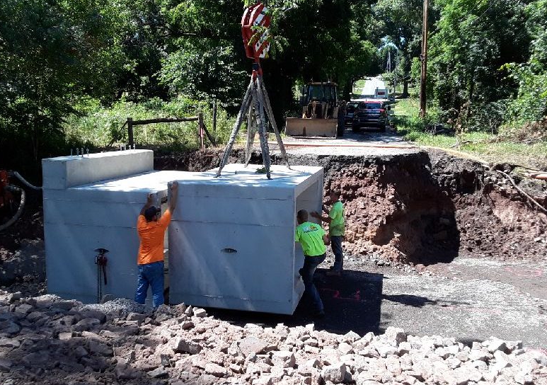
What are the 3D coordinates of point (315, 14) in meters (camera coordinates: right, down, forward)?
(1.84, -7.86, 24.03)

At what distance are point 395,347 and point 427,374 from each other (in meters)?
0.84

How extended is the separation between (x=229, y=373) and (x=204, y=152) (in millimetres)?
11505

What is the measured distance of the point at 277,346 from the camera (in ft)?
18.5

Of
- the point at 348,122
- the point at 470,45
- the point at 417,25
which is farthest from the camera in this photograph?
the point at 417,25

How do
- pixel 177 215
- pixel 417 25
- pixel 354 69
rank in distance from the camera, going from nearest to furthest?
pixel 177 215
pixel 354 69
pixel 417 25

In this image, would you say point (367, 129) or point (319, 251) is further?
point (367, 129)

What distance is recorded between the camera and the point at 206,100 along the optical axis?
23690mm

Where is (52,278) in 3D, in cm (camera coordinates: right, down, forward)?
(-359, 140, 871)

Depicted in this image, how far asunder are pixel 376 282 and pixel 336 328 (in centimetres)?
260

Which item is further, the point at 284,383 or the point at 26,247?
the point at 26,247

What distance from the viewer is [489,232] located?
1419 cm

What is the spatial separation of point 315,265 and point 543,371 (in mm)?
3597

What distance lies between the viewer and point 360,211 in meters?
13.3

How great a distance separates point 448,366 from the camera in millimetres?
5680

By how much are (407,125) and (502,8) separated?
23.1 feet

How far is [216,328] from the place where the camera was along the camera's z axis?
599 centimetres

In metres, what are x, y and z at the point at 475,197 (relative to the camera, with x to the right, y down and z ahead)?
(5.39, 0.12, 14.72)

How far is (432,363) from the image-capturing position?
5685 mm

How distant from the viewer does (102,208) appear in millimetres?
8364

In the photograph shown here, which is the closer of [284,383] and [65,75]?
[284,383]

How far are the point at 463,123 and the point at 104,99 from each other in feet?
55.2

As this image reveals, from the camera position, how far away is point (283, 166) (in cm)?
1043
